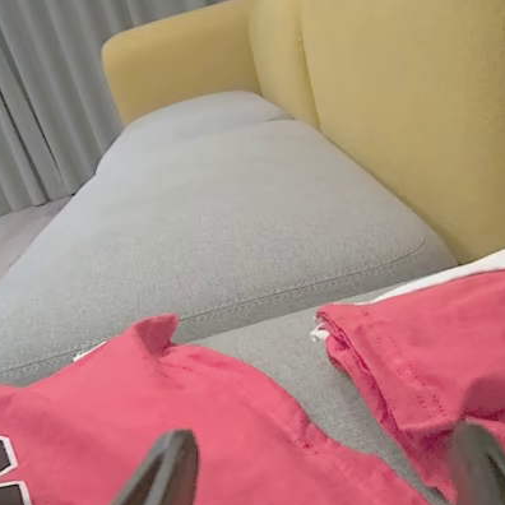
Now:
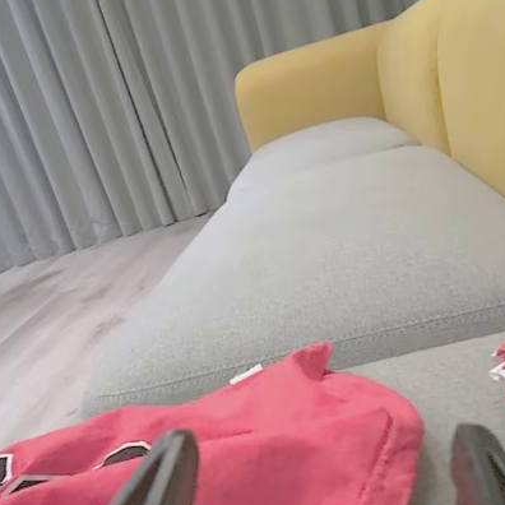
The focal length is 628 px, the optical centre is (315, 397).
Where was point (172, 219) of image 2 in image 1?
[44, 199]
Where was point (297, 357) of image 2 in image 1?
[139, 330]
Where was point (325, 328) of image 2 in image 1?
[180, 303]
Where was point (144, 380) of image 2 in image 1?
out of view
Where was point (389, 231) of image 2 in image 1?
[248, 204]
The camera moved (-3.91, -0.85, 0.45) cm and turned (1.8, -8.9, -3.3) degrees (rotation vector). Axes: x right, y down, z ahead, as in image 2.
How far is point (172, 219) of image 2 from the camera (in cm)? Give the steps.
Same point in image 1: (44, 199)
Lens distortion: small
Corrected for the turn = (44, 199) rotated by (-1.8, 8.9, 3.3) degrees = (165, 218)
Disparity in x = 165 − 172 = -7 px, too small to triangulate
Estimated depth ≈ 367.0 cm
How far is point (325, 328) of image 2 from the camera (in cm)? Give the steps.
Same point in image 1: (180, 303)
Lens distortion: small
Corrected for the turn = (180, 303) rotated by (-1.8, 8.9, 3.3) degrees = (285, 320)
Disparity in x = 285 − 325 = -40 px
Pixels from centre = 285 − 315 = -30 px
Depth = (focal length × move right − pixels from centre × move ahead) ÷ disparity = (628 × (-3.91) − (-30) × 0.45) ÷ (-40) = (-2455.48 − (-13.5)) ÷ (-40) = -2441.98 ÷ (-40) = 61.0 cm
